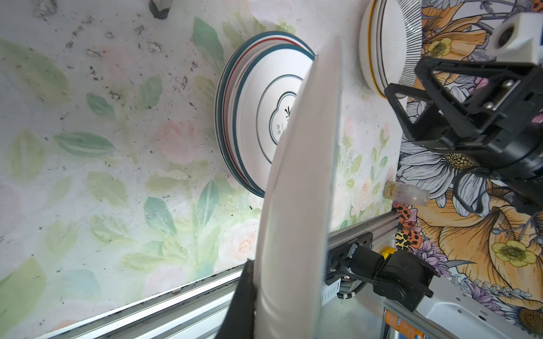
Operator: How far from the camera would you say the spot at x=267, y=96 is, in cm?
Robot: 22.8 cm
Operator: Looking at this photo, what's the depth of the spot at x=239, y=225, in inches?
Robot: 10.5 in
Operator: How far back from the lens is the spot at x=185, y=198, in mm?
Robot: 214 mm
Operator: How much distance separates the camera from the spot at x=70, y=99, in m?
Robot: 0.145 m
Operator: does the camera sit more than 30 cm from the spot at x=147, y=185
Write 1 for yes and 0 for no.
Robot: 0
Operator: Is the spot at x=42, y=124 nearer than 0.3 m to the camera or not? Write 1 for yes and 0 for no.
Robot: 1
